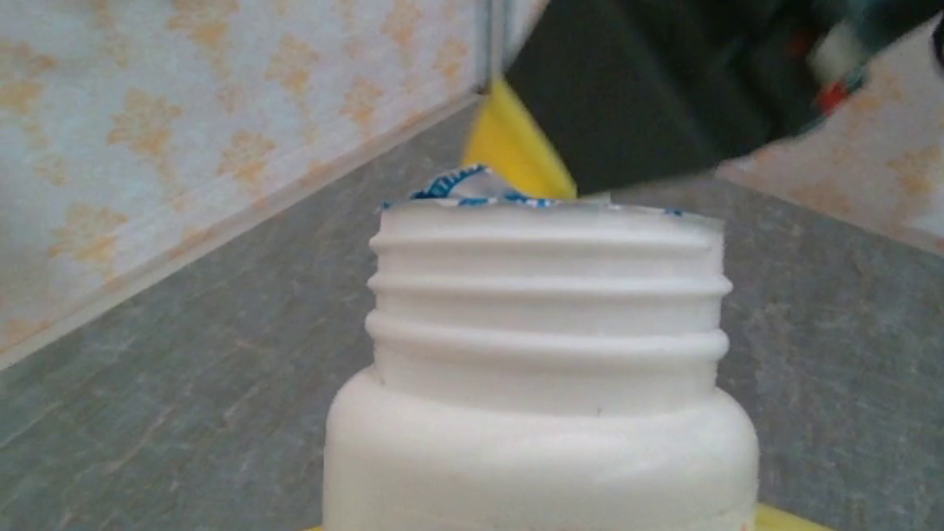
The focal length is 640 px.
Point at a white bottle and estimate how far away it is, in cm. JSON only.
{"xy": [542, 461], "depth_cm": 5.2}
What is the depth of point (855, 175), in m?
0.621
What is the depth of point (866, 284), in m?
0.517
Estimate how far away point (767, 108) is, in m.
0.146
